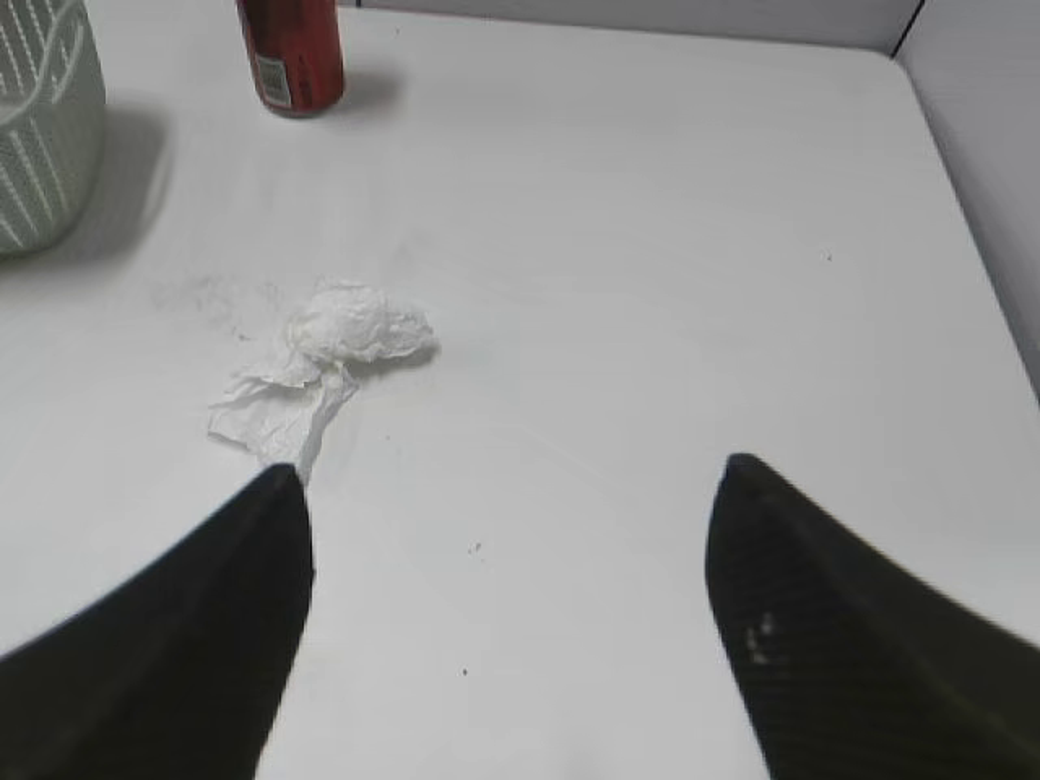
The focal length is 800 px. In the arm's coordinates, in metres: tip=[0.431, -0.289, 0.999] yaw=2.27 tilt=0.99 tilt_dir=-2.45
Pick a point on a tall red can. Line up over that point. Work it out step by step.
Tall red can: pixel (294, 49)
Going straight down, the gripper lands at: (504, 732)
Gap right in the picture ≈ -0.113 m
Gap up in the picture ≈ 0.342 m
Picture right, in the arm's axes = (cos(yaw), sin(yaw)) = (cos(2.27), sin(2.27)) = (-0.644, 0.765)
Picture up, in the arm's axes = (-sin(yaw), cos(yaw)) = (-0.765, -0.644)
Move = gap right · picture right + gap up · picture up = -0.113 · (-0.644, 0.765) + 0.342 · (-0.765, -0.644) = (-0.189, -0.307) m
Goal = tip + move = (0.431, -0.289) + (-0.189, -0.307) = (0.242, -0.596) m
Distance to move = √((-0.189)² + (-0.307)²) = 0.361 m
Lined up to begin with (within 0.02 m)? 0.361 ≥ 0.02, so no
